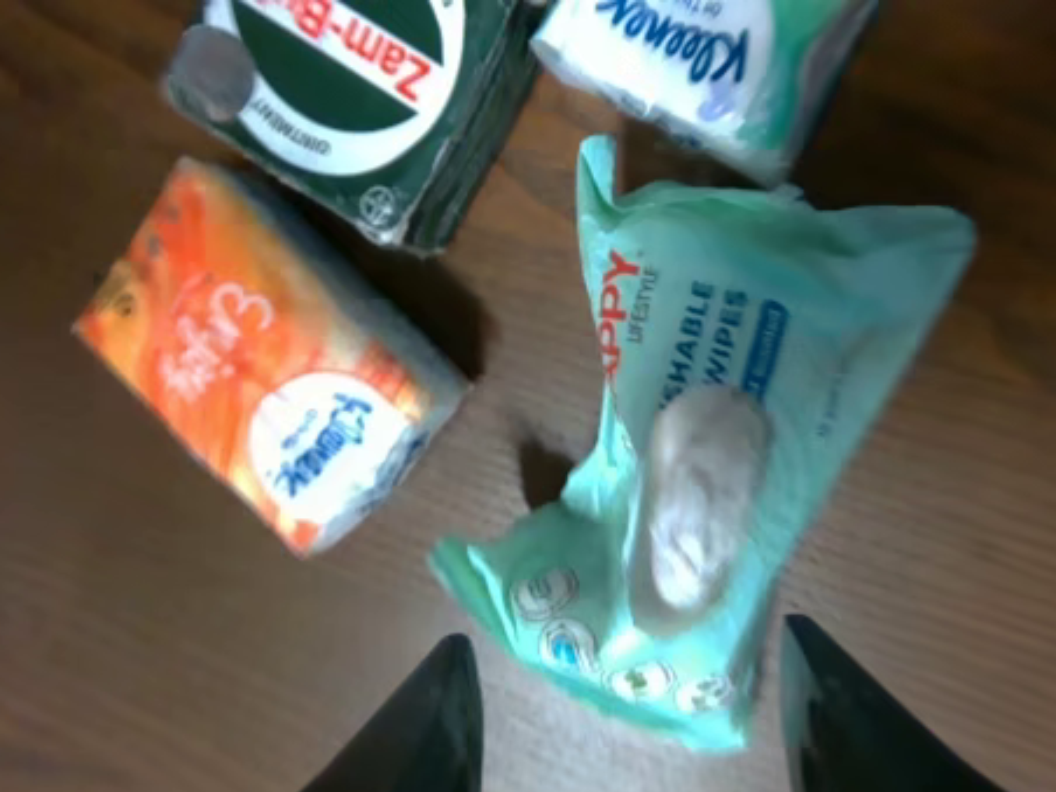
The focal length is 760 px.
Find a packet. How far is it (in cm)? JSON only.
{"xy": [769, 300], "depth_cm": 12.9}
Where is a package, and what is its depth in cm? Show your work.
Position in the image: (281, 365)
Endpoints: (139, 232), (396, 480)
Apparent size = √((396 - 139)² + (480 - 232)²) = 357 px
Physical size ≈ 7.4 cm
Distance = focal length × physical size / apparent size = 760 × 7.4 / 357 = 15.8 cm
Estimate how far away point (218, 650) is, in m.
0.207
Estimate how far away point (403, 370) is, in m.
0.154
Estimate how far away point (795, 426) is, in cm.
13.1
